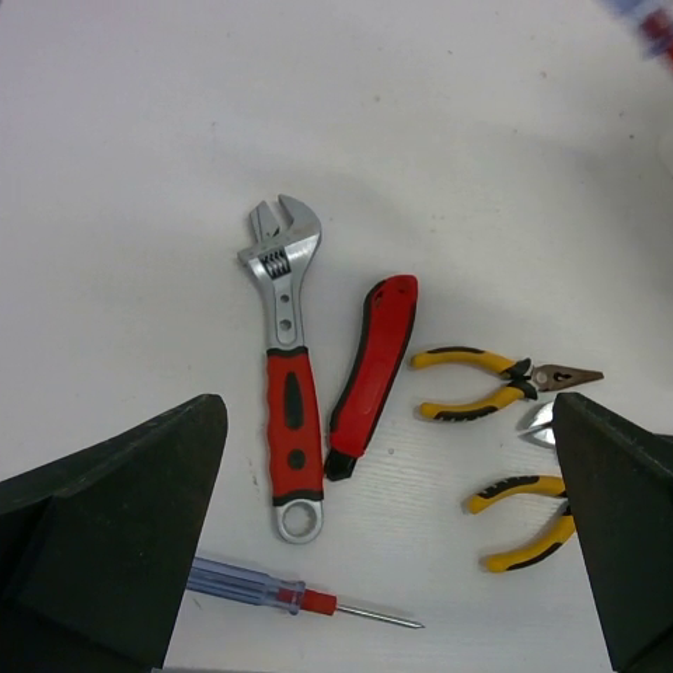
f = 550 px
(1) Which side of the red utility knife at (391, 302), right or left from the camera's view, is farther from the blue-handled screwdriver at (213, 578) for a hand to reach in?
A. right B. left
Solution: A. right
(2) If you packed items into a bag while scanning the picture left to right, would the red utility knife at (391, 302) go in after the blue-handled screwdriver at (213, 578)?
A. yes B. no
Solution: A. yes
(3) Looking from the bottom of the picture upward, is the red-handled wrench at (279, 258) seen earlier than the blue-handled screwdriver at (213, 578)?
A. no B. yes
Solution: A. no
